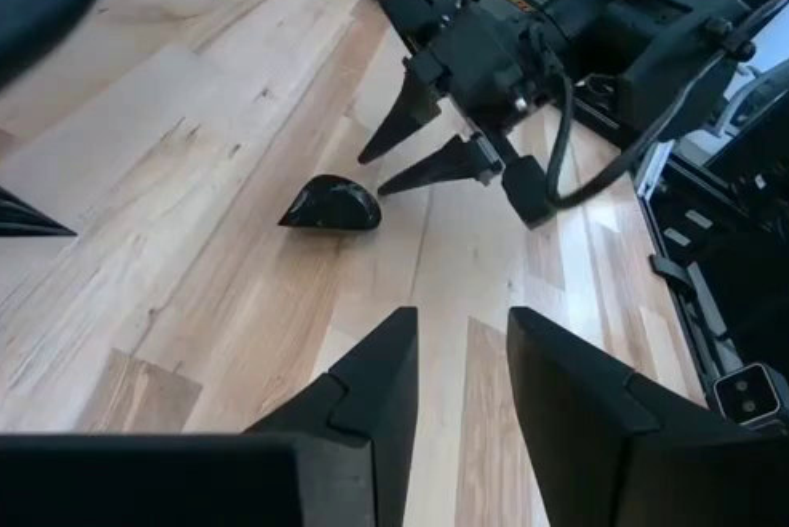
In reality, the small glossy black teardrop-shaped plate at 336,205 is 3.4cm wide.
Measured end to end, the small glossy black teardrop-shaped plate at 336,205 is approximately 5.3cm.
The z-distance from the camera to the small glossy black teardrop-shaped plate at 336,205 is 31.6cm.
